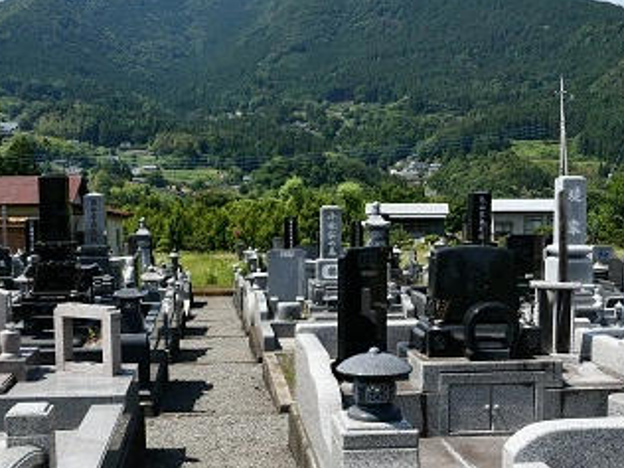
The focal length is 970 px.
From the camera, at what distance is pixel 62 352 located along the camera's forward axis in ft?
40.2

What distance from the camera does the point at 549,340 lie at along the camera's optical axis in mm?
12738

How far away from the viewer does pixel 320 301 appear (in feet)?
62.4

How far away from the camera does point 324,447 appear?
345 inches

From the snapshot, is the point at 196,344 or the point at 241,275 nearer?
the point at 196,344

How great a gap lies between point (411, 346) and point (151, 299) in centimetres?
915

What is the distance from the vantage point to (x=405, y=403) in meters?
10.2

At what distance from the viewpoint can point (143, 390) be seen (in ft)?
43.3

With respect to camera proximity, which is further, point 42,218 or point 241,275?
point 241,275

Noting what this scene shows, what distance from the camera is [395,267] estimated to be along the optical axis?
23.2m

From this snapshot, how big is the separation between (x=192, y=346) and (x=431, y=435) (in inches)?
419

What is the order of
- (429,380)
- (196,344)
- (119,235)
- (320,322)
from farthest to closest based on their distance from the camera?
(119,235), (196,344), (320,322), (429,380)

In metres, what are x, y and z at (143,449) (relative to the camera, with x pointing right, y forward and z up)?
(-1.89, 10.65, -2.41)

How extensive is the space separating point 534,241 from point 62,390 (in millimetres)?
11475

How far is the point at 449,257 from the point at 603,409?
241cm

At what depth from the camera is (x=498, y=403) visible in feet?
33.9

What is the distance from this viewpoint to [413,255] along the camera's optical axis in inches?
1221

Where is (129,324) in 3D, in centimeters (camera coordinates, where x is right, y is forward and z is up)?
(-274, 1437, -137)

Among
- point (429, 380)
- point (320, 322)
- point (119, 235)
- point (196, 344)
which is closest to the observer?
point (429, 380)

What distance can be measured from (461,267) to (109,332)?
4.29 m

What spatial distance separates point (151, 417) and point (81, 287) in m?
3.29

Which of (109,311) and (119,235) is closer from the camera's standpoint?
(109,311)

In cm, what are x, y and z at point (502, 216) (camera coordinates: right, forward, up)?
(1121, 5736, 99)
